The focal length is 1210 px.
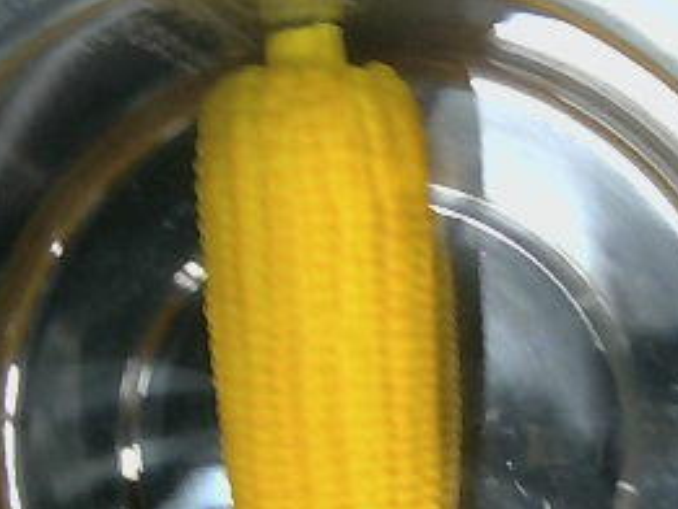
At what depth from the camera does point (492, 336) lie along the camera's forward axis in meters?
0.302

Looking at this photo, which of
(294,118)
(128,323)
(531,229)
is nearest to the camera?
(294,118)

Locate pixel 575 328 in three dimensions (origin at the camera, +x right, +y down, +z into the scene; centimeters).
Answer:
(5.9, 1.8, 29.6)

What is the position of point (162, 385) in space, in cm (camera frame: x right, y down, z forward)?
(-4.7, 3.5, 32.4)

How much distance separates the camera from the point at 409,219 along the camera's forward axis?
0.263m

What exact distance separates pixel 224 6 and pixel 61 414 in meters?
0.127

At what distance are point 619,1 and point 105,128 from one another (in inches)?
5.07

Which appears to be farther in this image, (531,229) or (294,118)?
(531,229)

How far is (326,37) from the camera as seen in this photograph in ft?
0.843

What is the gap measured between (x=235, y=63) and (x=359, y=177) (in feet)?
0.133

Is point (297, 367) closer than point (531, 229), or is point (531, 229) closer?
point (297, 367)

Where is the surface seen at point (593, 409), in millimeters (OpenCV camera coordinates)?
(64, 38, 296)

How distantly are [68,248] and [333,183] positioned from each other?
8.5cm

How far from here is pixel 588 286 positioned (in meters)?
0.291

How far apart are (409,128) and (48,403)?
4.87 inches

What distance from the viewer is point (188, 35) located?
0.853 feet

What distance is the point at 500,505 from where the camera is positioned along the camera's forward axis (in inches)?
11.88

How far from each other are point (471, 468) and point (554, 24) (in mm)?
124

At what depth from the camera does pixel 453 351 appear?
0.281m

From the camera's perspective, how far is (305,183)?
0.253 metres

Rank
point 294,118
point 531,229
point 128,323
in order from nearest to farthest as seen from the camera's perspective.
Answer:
point 294,118
point 531,229
point 128,323

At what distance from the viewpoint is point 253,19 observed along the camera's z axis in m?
0.253
